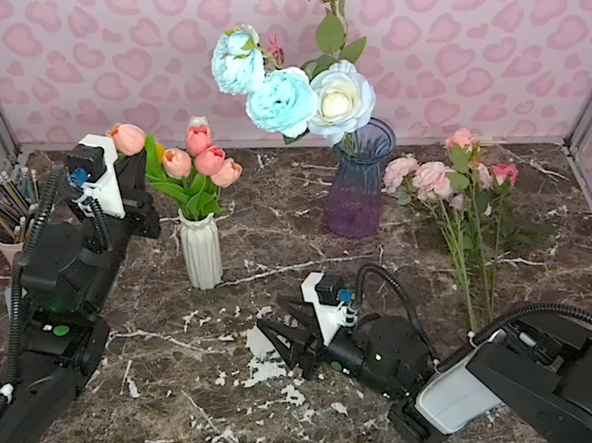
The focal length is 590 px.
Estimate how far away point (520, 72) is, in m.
1.145
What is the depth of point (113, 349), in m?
0.949
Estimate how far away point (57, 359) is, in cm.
56.5
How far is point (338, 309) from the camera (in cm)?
75.5
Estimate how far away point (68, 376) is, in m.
0.564
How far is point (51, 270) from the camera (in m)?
0.551
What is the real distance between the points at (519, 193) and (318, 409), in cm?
58.9
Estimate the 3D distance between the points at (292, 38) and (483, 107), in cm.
42.8
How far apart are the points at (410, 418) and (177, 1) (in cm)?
75.8
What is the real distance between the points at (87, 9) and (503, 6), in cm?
72.7
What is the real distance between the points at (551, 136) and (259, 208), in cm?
65.5
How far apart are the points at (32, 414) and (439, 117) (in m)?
0.976
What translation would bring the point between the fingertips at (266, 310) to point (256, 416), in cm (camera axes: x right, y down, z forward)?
-1.5, 16.3, 3.1
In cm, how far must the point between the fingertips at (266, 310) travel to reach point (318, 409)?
17.8
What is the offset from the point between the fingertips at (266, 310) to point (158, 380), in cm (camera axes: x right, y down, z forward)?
-16.7, 12.2, 6.8
